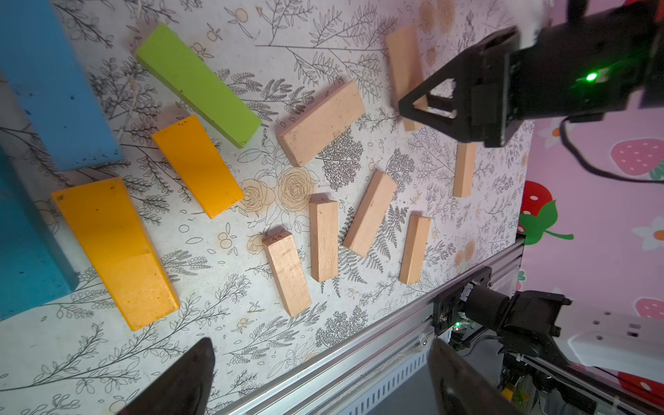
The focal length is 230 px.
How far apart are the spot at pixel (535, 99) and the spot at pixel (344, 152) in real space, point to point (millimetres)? 149 millimetres
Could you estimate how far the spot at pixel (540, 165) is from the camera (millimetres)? 548 millimetres
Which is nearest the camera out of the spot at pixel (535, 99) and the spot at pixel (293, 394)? The spot at pixel (535, 99)
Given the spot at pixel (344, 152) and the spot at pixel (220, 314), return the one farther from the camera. The spot at pixel (344, 152)
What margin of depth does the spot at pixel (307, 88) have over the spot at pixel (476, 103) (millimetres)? 27 millimetres
